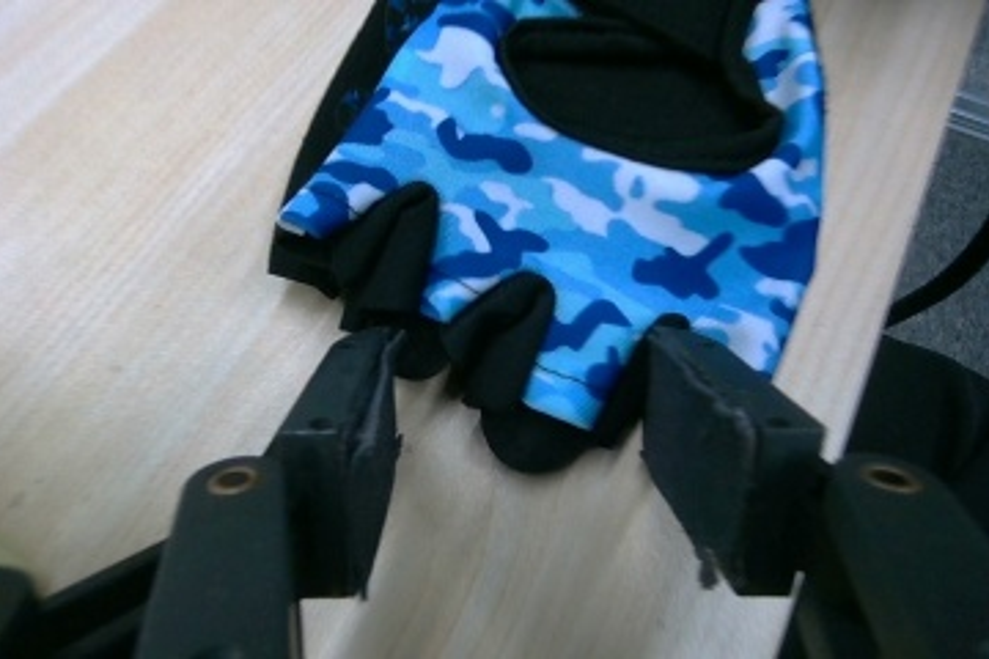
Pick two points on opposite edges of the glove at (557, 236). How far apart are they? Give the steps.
True size ≈ 9.7 cm
Edges: (278, 236), (814, 236)
Size in pixels = 814 - 278 = 536 px
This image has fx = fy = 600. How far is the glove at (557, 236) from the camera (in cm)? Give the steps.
Depth = focal length × true size / size in pixels = 600 × 9.7 / 536 = 10.9 cm
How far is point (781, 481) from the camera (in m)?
0.067
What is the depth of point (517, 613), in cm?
10.0
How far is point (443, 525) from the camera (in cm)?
10.6
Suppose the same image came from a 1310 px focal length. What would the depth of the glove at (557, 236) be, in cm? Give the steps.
Depth = focal length × true size / size in pixels = 1310 × 9.7 / 536 = 23.7 cm
